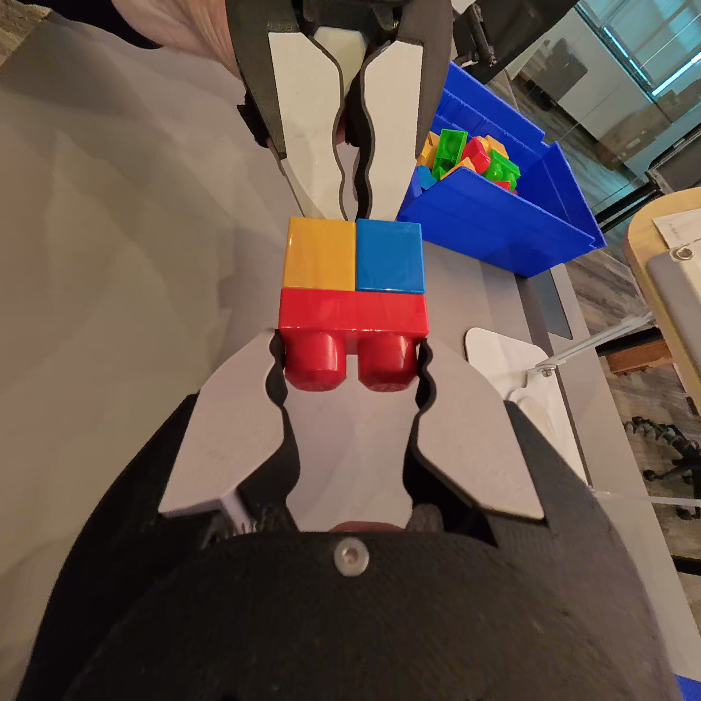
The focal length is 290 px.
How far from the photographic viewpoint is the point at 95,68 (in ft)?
0.81

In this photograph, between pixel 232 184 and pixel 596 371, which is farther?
pixel 596 371

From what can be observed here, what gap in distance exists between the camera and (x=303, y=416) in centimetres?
22.4

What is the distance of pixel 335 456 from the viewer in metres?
0.22

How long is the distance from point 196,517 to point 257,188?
0.30 meters

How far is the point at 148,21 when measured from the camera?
0.16 meters

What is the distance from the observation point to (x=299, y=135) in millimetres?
126

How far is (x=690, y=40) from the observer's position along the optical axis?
146.80 inches

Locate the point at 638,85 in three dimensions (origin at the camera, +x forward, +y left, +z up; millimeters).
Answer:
(4029, -3949, 3623)

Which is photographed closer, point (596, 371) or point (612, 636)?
point (612, 636)

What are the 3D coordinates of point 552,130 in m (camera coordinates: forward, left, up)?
(3.995, -2.750, 2.988)

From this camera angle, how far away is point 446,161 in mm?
415

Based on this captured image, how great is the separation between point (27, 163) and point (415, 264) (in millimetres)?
268

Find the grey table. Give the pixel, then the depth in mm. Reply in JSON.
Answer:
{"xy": [114, 227], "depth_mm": 208}

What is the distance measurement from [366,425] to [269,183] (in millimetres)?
251

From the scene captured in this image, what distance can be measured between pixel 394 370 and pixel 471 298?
31.0cm

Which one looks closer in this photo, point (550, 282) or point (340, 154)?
point (340, 154)

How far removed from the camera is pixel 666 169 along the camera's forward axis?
938mm
